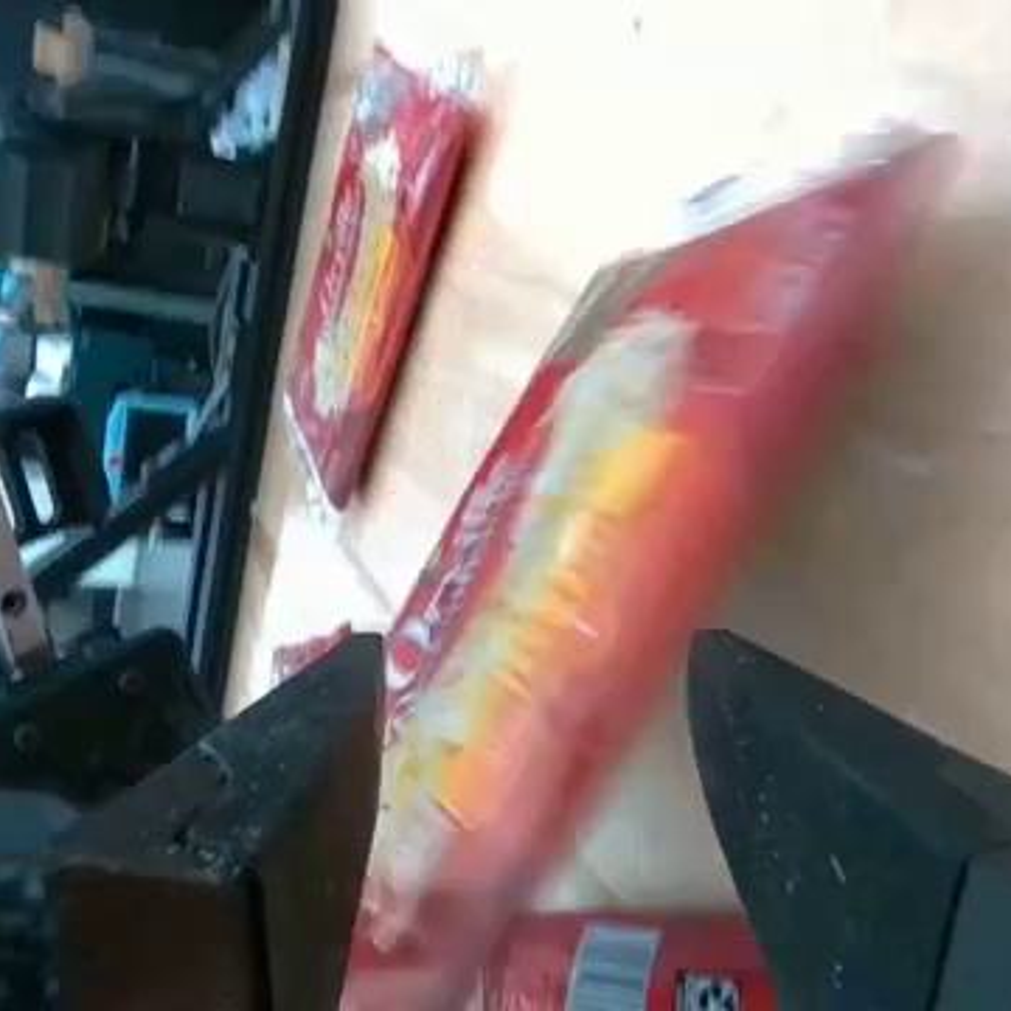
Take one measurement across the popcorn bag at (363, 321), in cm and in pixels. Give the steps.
Actual size ≈ 16.8 cm
Endpoints: (321, 499), (422, 72)
Size in pixels = √((422 - 321)² + (499 - 72)²) = 439 px
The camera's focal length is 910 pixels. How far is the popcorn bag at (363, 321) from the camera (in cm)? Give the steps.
Distance = focal length × actual size / size in pixels = 910 × 16.8 / 439 = 34.8 cm
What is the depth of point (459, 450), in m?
0.290
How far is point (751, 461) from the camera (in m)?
0.123
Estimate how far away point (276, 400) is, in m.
0.513
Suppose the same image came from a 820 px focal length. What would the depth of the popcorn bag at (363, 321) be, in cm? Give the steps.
Distance = focal length × actual size / size in pixels = 820 × 16.8 / 439 = 31.4 cm
